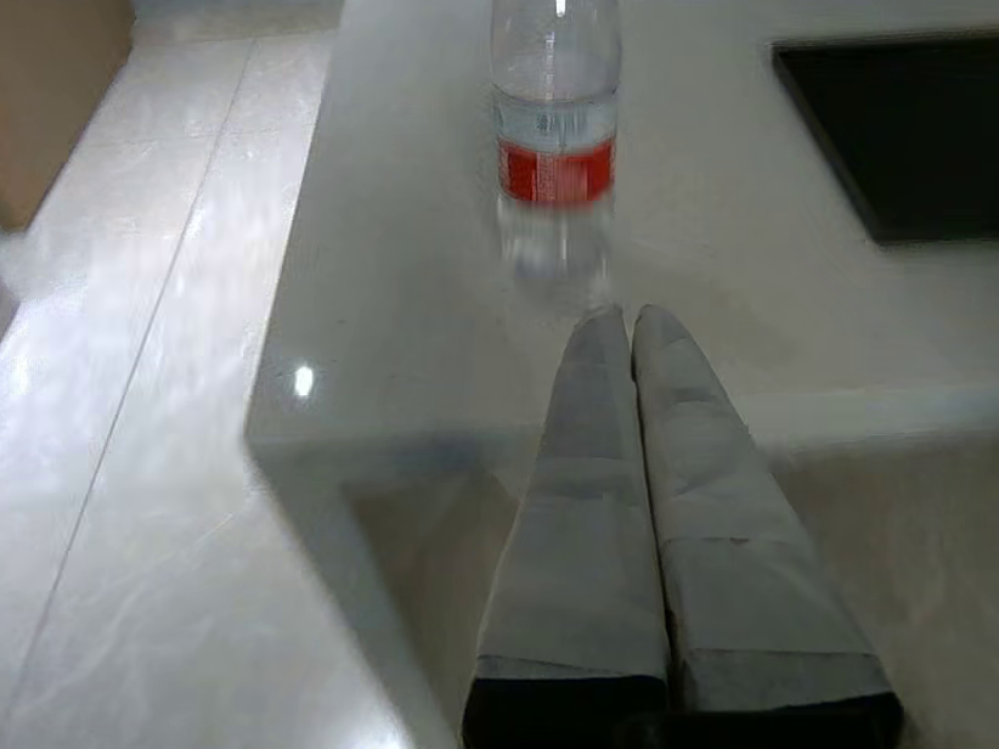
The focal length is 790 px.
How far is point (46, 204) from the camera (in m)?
2.08
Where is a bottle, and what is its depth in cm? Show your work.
Location: (557, 5)
Edge pixels: (491, 76), (619, 76)
Span in pixels = 619 − 491 = 128 px
Actual span ≈ 6.4 cm
Depth = focal length × actual span ÷ span in pixels = 790 × 6.4 ÷ 128 = 39.5 cm
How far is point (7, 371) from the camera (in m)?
1.65
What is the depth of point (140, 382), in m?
1.62
